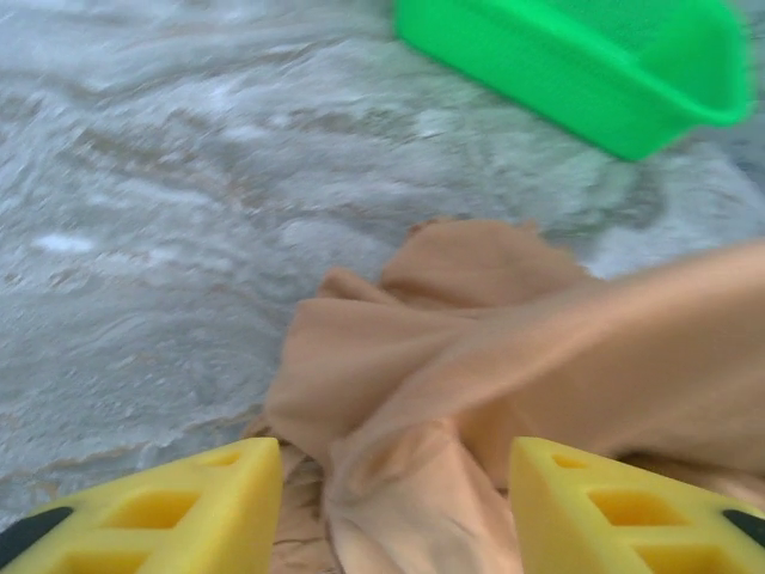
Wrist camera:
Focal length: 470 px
The vertical direction in the picture that takes the basket at (625, 72) to the cloth at (466, 373) is down.
If the cloth at (466, 373) were picked up and set down at the basket at (625, 72), it would have traveled across the image to the right.
Pushing the cloth at (466, 373) to the basket at (625, 72) moves it, in depth from the camera, farther
